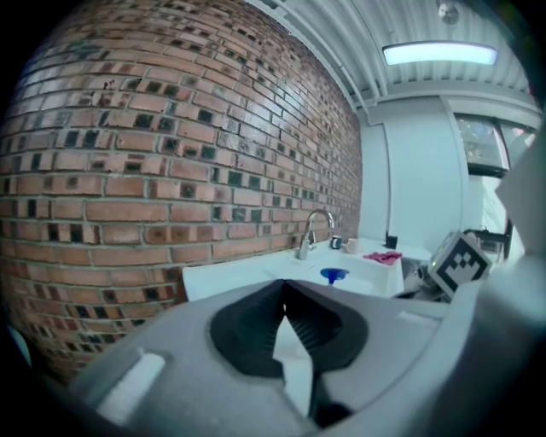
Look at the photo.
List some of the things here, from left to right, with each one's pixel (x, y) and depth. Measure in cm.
chrome faucet: [308, 240]; 60.4 cm
black mug: [336, 241]; 83.1 cm
beige cup: [351, 247]; 75.7 cm
white sink: [364, 276]; 60.4 cm
pink cloth: [389, 258]; 59.6 cm

